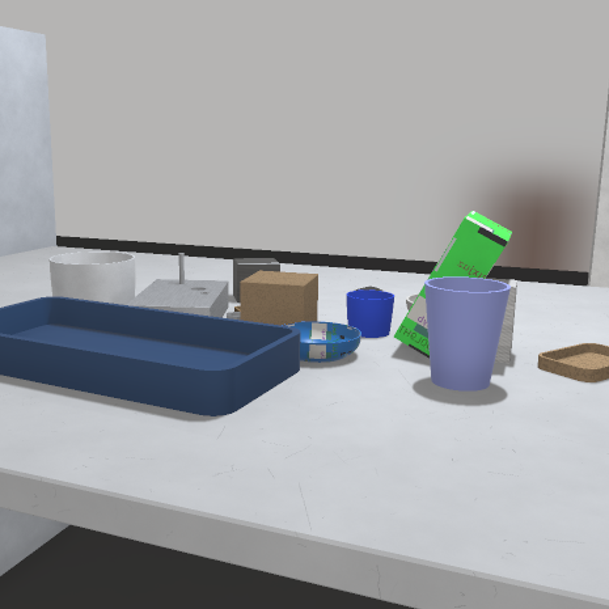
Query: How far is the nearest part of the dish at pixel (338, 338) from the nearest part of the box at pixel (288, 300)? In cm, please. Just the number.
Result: 0.5
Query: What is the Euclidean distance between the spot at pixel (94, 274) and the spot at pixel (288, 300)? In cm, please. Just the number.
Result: 24.2
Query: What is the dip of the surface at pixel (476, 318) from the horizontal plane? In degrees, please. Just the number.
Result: 83
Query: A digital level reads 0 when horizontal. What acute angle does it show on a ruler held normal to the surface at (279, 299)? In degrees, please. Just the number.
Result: 0
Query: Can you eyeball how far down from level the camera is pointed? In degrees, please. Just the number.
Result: 12
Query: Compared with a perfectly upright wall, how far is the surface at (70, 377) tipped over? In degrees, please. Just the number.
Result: 0
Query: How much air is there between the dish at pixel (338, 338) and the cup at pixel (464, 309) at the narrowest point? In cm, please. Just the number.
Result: 7.9
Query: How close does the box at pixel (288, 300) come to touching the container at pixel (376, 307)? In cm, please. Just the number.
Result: 3.6
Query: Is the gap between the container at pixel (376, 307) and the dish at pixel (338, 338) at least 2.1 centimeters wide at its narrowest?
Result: yep
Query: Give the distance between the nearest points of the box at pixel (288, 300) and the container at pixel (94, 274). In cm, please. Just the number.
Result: 16.0
